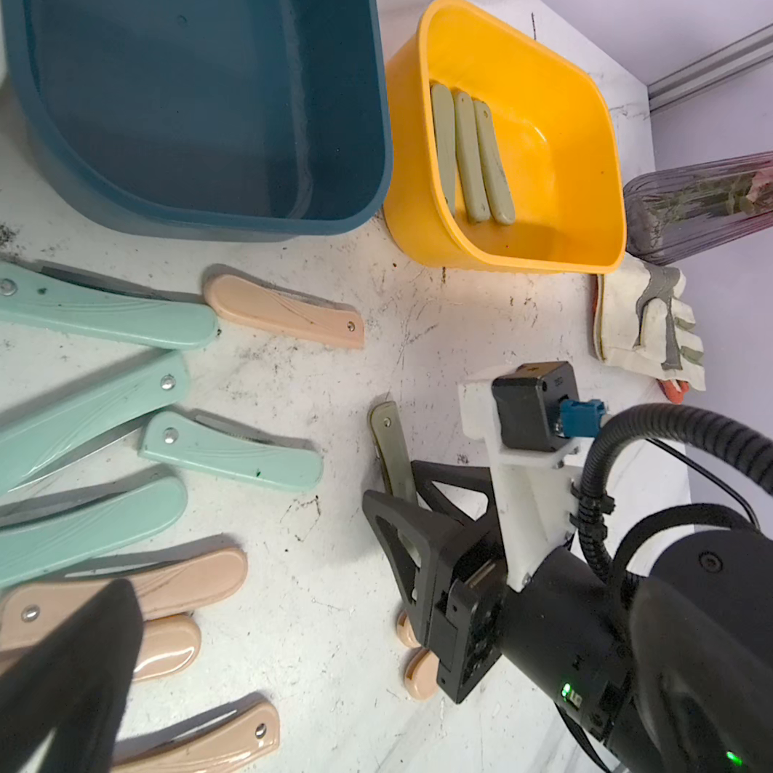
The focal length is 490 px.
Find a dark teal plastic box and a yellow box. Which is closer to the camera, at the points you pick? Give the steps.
Dark teal plastic box: pixel (193, 32), depth ≈ 26.5 cm
Yellow box: pixel (557, 141), depth ≈ 47.1 cm
Compare the depths: 26.5 < 47.1
Answer: dark teal plastic box
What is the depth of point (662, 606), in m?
0.09
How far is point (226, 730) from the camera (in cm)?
22.9
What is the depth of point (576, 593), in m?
0.22
